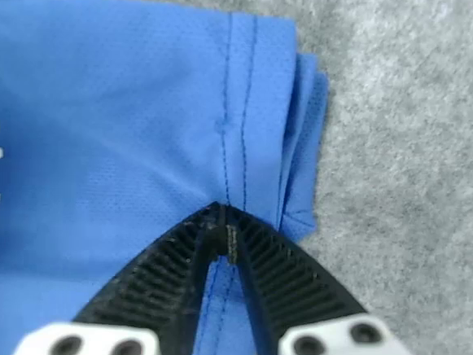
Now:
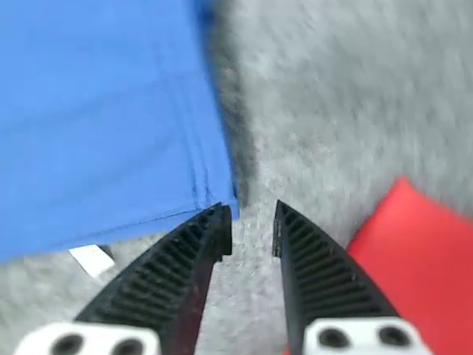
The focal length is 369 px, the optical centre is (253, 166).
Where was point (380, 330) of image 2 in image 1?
on the gripper
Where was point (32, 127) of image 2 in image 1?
[31, 275]
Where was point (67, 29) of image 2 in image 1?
[121, 196]
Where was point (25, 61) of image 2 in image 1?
[51, 208]
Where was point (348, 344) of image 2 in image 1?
on the gripper
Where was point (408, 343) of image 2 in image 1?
on the gripper
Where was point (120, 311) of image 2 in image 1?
on the gripper
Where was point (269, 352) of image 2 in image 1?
out of view
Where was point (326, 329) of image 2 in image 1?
on the gripper
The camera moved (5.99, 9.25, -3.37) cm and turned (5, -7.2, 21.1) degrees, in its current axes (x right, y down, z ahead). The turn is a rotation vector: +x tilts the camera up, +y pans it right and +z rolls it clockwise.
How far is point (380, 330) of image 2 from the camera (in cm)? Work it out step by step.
In image 1: it moves with the camera, so can't triangulate
Estimated depth ≈ 7.8 cm
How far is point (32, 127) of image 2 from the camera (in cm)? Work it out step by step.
In image 1: (31, 275)
Lens distortion: small
Without the rotation = (31, 275) rotated by (-5, 7.2, -21.1) degrees = (139, 367)
Shift in y = 367 - 127 = 240 px
Pixels from centre = 367 - 166 = 201 px
Depth = (focal length × move down - pixels from centre × move ahead) / shift = (369 × 9.25 - 201 × (-3.37)) / 240 = (3413.25 - (-677.37)) / 240 = 4090.62 / 240 = 17.0 cm
